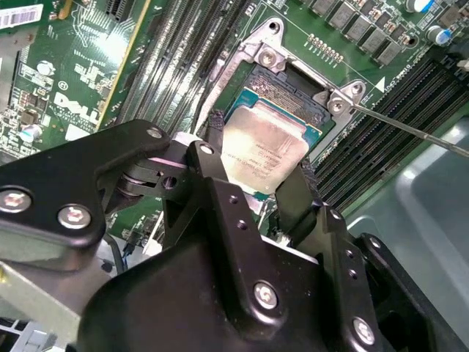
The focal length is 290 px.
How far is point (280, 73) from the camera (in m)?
0.152
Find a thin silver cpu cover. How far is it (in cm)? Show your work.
Pixel: (264, 146)
Edges: (224, 129), (292, 169)
Apparent span = √((292 − 224)² + (169 − 129)²) = 79 px
Actual span ≈ 4.1 cm
Depth = focal length × actual span ÷ apparent span = 290 × 4.1 ÷ 79 = 15.1 cm
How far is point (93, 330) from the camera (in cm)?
4.9
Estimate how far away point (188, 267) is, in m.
0.066
